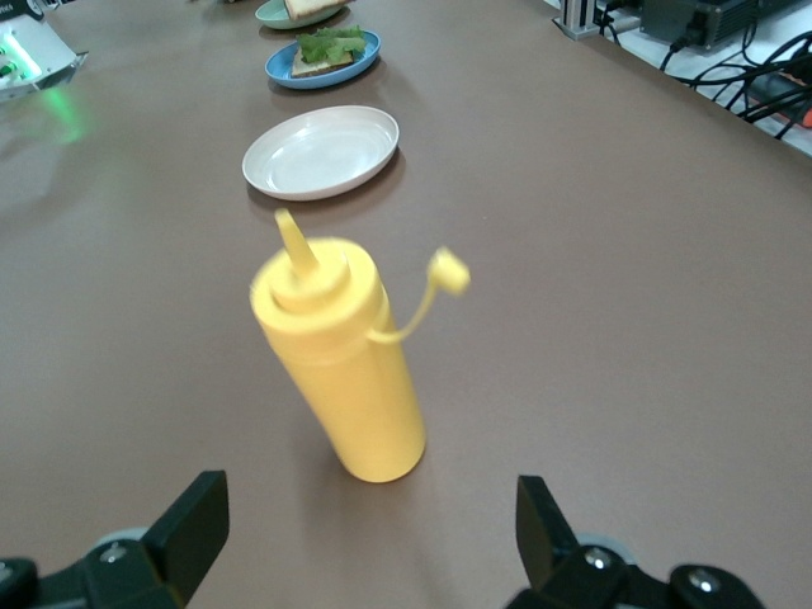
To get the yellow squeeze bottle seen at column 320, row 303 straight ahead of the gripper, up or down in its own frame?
up

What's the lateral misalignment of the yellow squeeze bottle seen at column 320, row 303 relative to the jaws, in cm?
left 2.8 cm

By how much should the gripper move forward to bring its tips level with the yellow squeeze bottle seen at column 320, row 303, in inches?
approx. 2.4 in

